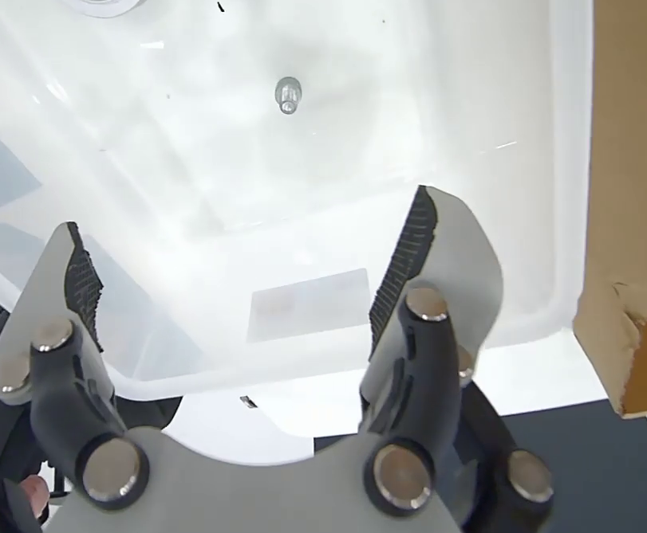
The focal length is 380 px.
[request] Okay, the spot at (609,56) versus the spot at (224,507): which one's closer to the camera?
[reply] the spot at (224,507)
[request] From where this photo was taken, how far away is the small bolt at (288,92)? A rough figure will do. Say it as you would aloud.
[reply] seventeen centimetres
[request] Is the spot at (514,483) less than 20 centimetres from the camera? (Y/N)
[reply] Y
[request] What's the spatial distance between the small bolt at (288,92) and the spot at (514,483)? A rough figure will do. Say it as you would aloud.
[reply] sixteen centimetres
